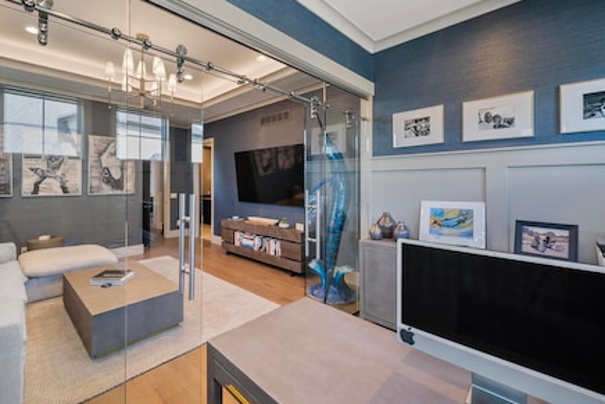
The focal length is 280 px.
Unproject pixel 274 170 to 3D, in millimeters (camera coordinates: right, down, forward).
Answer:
(-569, -540, 4670)

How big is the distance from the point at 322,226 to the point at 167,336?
1970mm

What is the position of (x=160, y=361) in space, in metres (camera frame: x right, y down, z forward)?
(-1.12, 1.22, 1.94)

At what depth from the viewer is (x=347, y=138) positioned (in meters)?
3.35

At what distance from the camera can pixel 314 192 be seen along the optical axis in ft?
11.3

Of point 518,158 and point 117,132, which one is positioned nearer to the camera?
point 117,132

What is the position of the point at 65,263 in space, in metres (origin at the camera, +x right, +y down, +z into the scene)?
(-1.93, 0.49, 1.93)

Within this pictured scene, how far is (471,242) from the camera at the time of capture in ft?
8.41

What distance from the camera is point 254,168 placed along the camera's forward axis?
16.2 feet

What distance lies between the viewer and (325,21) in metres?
2.41

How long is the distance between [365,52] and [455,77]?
2.91 ft

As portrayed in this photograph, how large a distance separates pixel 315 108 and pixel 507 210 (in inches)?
77.3

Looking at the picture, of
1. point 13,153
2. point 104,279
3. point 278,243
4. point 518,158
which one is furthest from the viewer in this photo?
point 278,243

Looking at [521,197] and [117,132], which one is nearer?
[117,132]

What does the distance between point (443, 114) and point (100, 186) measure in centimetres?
307

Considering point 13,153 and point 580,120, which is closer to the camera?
point 13,153

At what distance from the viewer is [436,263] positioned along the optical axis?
3.29 feet

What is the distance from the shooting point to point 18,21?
1.55 m

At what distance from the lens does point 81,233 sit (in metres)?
1.93

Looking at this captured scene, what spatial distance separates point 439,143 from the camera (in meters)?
2.79

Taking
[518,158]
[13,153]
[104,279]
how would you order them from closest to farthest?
[13,153], [104,279], [518,158]

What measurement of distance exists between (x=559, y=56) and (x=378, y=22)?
4.42 feet

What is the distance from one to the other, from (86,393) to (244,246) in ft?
10.8
